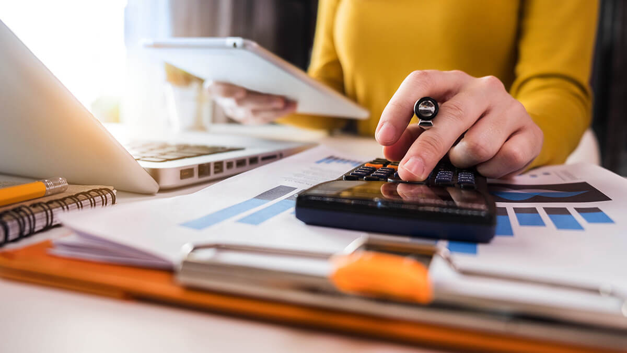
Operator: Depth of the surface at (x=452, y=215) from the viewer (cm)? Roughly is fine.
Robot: 22 cm
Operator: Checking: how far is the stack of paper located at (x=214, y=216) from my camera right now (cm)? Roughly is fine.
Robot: 25 cm
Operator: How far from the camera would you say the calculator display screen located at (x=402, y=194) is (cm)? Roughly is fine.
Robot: 25 cm
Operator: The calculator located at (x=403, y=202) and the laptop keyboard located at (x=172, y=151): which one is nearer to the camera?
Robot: the calculator
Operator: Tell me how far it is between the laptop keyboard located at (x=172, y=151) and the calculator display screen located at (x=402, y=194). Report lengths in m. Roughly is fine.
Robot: 0.21 m
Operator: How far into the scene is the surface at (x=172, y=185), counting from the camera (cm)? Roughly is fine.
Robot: 32 cm
